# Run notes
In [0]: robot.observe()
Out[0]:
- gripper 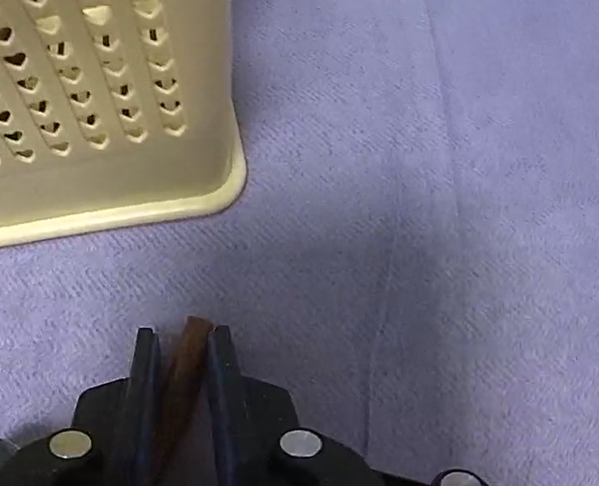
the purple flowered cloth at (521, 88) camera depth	7 inches.
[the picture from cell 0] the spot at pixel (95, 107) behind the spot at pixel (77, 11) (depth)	1 inch.
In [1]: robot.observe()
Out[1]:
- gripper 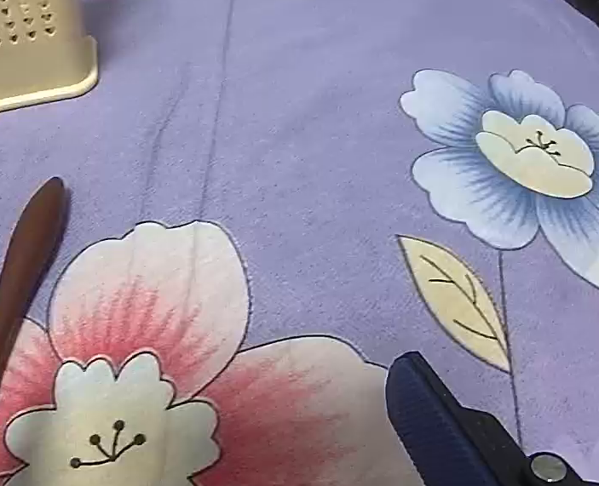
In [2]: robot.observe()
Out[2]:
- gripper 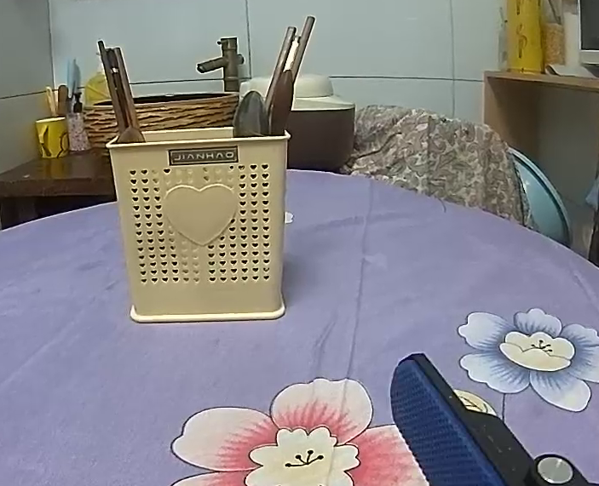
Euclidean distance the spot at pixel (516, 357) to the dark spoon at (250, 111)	11 inches.
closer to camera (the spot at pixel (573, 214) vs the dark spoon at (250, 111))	The dark spoon at (250, 111).
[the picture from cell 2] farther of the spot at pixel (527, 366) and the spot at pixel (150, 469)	The spot at pixel (527, 366).
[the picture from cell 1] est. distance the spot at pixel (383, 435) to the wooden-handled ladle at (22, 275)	5 inches.
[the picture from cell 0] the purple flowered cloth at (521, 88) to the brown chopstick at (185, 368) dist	6 inches.
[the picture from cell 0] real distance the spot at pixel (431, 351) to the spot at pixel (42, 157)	4 inches.
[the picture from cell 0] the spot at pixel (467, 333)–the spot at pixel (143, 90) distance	4 inches.
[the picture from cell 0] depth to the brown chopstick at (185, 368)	5 inches.
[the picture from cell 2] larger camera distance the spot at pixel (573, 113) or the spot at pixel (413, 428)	The spot at pixel (573, 113).
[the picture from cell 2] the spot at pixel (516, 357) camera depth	15 inches.
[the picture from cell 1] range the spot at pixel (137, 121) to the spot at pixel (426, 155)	5 inches.
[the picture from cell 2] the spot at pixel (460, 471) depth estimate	3 inches.
